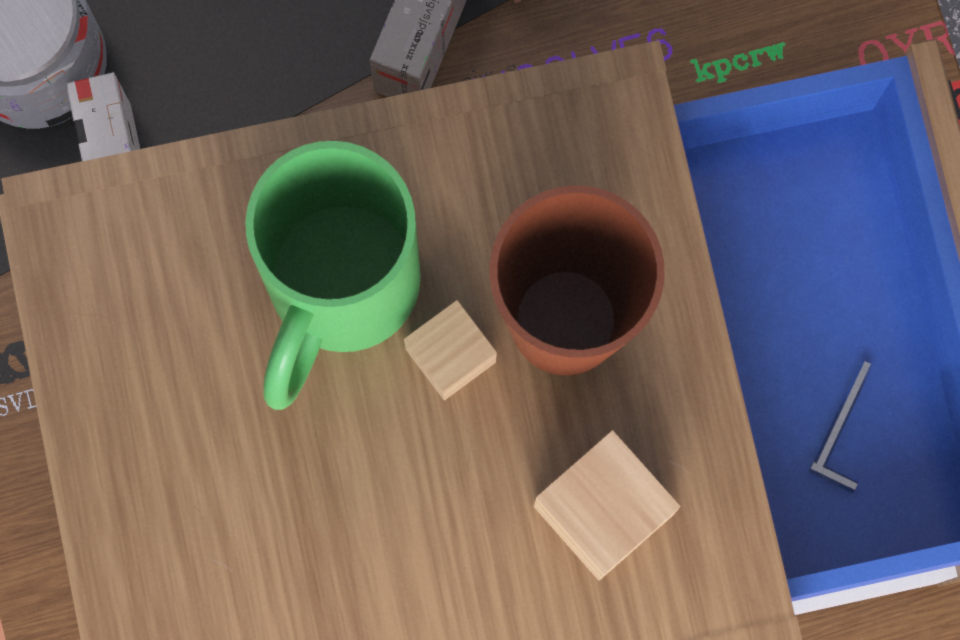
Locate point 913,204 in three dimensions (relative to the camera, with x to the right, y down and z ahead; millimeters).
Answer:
(196, -52, 1124)

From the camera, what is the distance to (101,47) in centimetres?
143.8

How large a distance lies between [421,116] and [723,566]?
23.2cm

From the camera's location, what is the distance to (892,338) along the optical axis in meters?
1.15

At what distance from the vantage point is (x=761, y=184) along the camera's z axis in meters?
1.16

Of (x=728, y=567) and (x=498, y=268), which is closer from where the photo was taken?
(x=498, y=268)

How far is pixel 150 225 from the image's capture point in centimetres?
106.5

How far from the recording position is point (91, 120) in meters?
1.39

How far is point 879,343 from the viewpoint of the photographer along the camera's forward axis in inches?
45.16

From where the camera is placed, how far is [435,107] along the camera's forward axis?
1074 millimetres

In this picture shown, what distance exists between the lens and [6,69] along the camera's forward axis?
1360 millimetres

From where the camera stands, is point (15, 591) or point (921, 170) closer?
point (921, 170)

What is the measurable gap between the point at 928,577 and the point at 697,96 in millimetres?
319

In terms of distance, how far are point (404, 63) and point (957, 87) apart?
1.091 ft

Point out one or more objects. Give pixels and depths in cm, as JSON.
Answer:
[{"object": "cube", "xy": [605, 505], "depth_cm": 100.4}, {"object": "mug", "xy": [331, 251], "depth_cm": 105.9}]

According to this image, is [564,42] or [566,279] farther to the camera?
[564,42]

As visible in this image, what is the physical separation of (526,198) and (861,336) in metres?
0.18

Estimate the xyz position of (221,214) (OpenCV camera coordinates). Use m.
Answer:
(-0.111, -0.045, 1.066)
